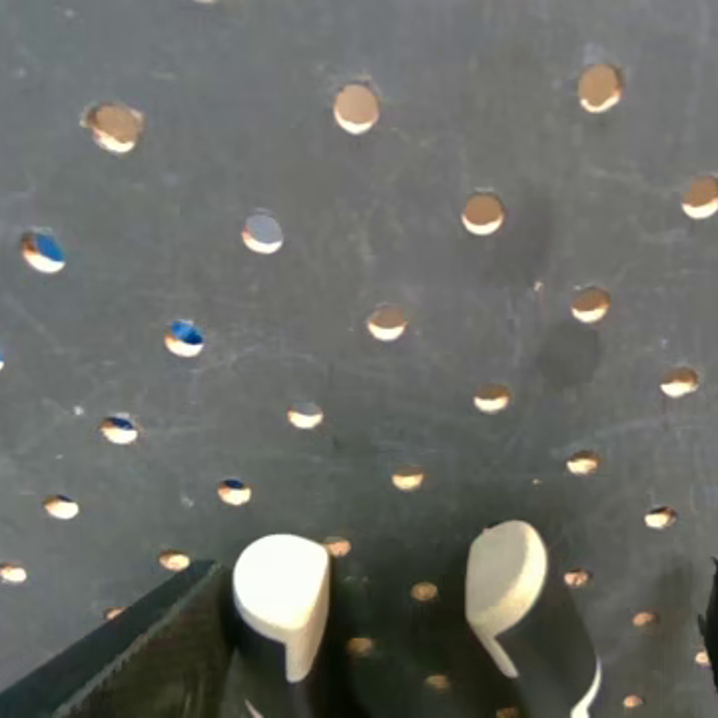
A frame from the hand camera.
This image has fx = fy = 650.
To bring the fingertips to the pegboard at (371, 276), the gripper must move 1.1 centimetres left, 4.9 centimetres up and 0.5 centimetres forward.
